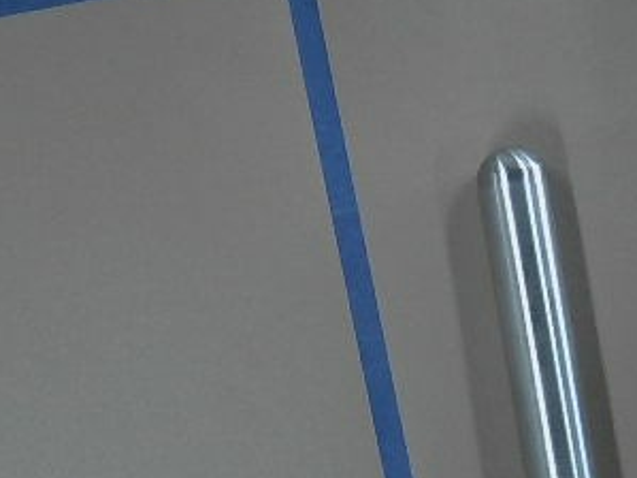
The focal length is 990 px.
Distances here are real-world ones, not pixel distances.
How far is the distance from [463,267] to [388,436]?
0.066 m

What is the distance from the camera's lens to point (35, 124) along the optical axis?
0.354 m

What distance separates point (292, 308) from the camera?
1.158 ft

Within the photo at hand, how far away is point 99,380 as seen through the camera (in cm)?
35.4

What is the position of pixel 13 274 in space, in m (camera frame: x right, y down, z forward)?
(-0.107, 0.013, 0.354)

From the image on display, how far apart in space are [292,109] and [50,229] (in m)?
0.095

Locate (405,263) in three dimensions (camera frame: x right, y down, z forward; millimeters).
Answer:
(31, 9, 352)

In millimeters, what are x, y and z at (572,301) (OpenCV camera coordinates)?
(91, 23, 351)

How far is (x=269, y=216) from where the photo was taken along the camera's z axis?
1.158 feet

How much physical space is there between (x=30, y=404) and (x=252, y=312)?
0.278 feet

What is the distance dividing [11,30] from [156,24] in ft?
0.164

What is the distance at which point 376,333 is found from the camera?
1.157ft

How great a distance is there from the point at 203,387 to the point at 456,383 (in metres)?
0.091

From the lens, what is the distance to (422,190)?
35.2 centimetres

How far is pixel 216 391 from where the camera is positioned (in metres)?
0.354

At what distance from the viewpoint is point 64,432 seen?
354mm

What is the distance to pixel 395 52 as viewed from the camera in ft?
1.155
